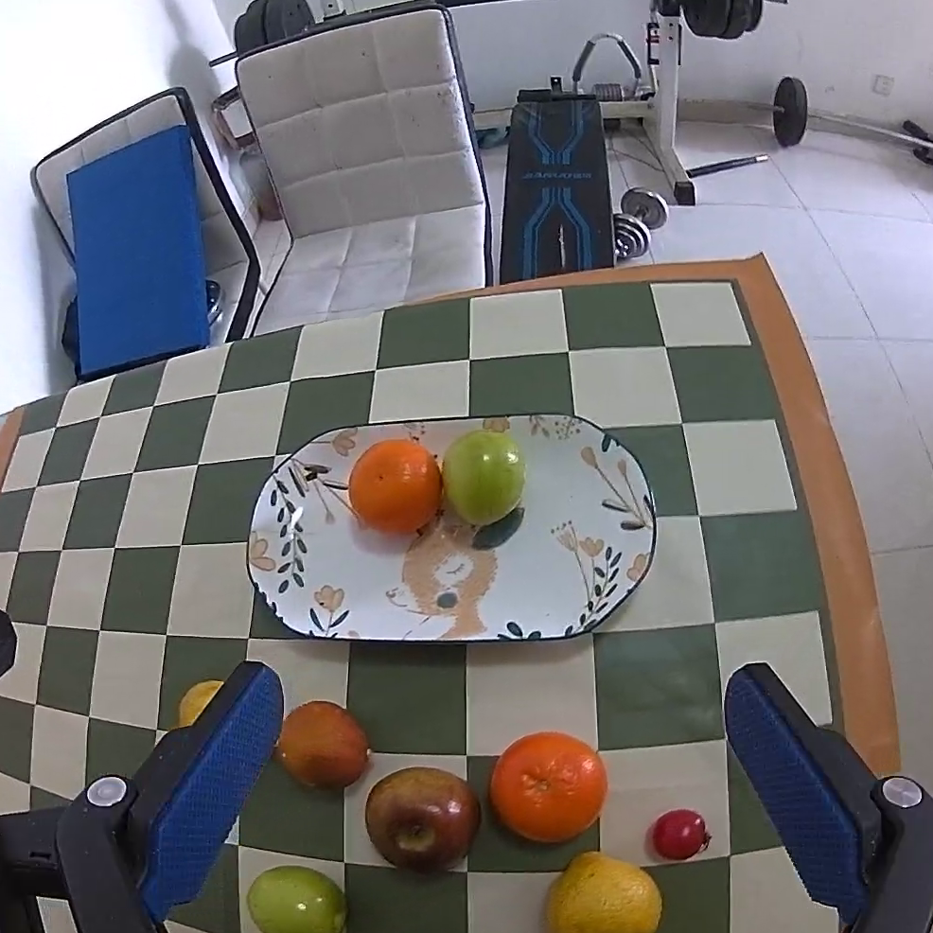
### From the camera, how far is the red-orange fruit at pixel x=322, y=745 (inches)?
11.4 in

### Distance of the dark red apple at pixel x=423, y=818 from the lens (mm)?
262 mm

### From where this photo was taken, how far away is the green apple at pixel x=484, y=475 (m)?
0.346 m

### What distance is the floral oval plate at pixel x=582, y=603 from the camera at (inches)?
13.5 in

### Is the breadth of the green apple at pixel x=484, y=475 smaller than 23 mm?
no

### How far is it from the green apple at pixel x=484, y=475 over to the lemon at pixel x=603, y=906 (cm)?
24.9 cm

